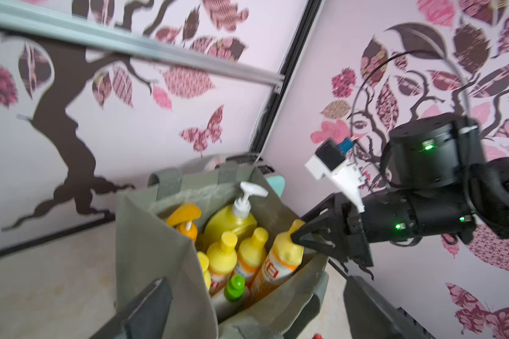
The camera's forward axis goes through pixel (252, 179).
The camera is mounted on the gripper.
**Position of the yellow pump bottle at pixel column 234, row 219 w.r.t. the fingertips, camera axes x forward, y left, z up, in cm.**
(30.4, 4.3, -3.1)

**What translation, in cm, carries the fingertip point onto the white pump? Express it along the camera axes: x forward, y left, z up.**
(28.3, 0.7, 2.3)

